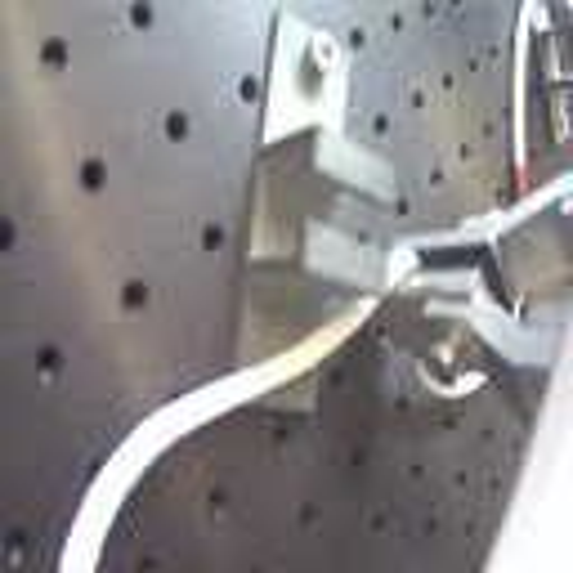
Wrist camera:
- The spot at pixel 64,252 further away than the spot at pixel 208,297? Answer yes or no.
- No
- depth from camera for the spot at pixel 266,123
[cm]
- Roughly 13.1 centimeters
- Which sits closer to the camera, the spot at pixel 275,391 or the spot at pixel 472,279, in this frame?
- The spot at pixel 472,279
